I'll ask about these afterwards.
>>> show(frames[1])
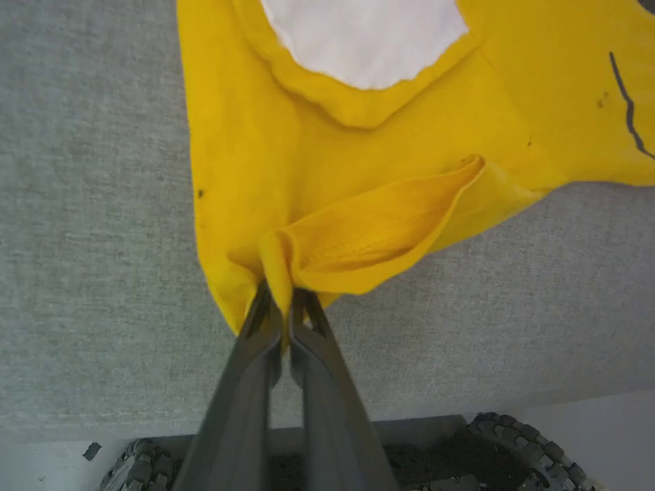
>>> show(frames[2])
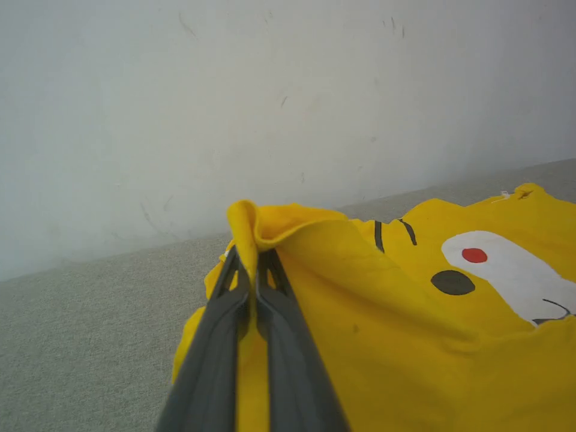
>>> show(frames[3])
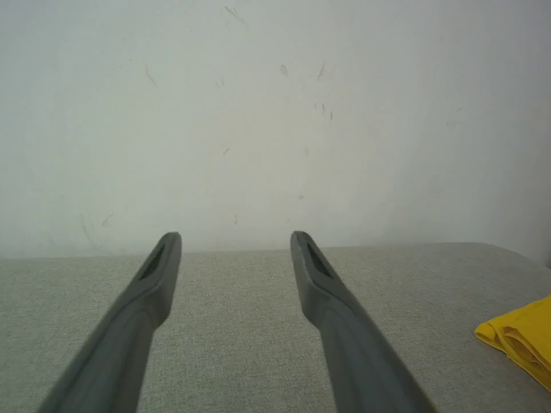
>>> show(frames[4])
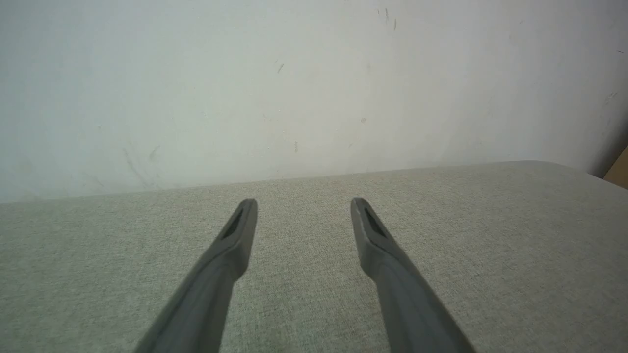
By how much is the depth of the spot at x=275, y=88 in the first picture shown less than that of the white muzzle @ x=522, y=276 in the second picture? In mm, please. 161
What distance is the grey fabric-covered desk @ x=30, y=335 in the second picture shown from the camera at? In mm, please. 248
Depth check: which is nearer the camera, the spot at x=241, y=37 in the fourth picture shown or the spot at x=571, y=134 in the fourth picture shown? spot at x=241, y=37 in the fourth picture shown
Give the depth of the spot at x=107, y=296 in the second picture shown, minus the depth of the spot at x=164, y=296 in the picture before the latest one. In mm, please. 208
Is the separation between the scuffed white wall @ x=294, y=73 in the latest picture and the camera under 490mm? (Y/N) Y
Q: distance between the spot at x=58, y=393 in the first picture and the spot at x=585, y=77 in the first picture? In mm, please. 242
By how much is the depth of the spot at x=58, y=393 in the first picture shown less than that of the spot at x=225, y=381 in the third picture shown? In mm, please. 113
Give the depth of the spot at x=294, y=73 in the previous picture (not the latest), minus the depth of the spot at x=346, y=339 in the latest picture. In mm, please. 309
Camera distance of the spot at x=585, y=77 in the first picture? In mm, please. 154
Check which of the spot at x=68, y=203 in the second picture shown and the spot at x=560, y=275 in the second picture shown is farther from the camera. spot at x=68, y=203 in the second picture shown
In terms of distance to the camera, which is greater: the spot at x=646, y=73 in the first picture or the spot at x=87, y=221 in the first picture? spot at x=646, y=73 in the first picture
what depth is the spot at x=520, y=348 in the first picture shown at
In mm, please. 165
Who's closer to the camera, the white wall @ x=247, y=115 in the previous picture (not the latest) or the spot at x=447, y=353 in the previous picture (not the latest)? spot at x=447, y=353 in the previous picture (not the latest)
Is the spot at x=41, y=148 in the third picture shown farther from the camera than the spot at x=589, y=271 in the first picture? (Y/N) Y
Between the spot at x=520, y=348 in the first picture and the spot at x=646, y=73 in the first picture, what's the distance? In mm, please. 151
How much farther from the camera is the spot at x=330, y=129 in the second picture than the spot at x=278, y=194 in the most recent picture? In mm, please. 187
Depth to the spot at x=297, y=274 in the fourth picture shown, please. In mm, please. 175
